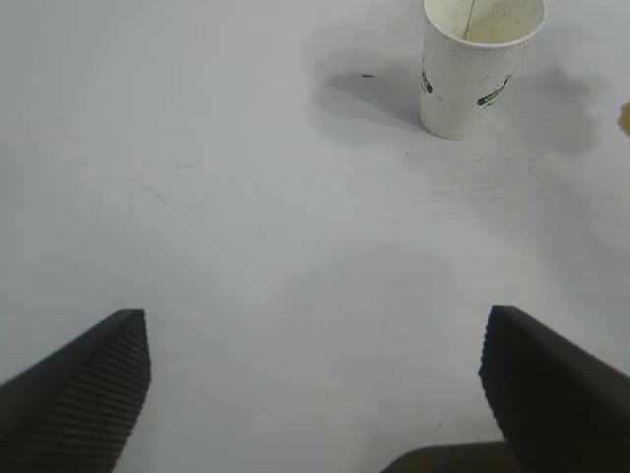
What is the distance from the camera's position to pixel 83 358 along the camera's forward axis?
9.6 centimetres

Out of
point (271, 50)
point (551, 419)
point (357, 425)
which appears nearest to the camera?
point (551, 419)

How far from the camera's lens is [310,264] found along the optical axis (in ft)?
1.297

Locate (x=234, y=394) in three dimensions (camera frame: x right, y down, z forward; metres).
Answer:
(-0.059, 0.117, 0.349)

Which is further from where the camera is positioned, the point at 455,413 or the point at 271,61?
the point at 271,61

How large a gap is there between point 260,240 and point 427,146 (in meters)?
0.170

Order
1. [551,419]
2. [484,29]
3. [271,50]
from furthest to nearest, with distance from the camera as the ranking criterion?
[271,50]
[484,29]
[551,419]

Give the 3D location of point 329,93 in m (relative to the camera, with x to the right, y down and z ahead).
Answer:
(0.008, -0.124, 0.485)

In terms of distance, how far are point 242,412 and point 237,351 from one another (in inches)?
1.64

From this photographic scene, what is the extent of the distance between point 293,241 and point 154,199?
0.415 feet

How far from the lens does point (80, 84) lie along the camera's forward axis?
498 millimetres

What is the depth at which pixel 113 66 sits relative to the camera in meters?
0.509

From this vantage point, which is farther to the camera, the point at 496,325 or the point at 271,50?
the point at 271,50

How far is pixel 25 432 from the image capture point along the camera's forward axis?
0.238 feet

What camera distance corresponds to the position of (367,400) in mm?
344

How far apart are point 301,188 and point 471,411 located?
214 mm

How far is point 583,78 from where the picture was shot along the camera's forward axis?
0.483 meters

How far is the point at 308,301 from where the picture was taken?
381mm

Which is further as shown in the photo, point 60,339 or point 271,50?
point 271,50

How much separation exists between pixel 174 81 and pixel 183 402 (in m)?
0.304

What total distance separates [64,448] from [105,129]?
435 mm

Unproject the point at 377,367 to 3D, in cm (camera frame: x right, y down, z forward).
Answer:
(3.9, 10.0, 35.5)

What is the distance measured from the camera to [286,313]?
37.6 centimetres
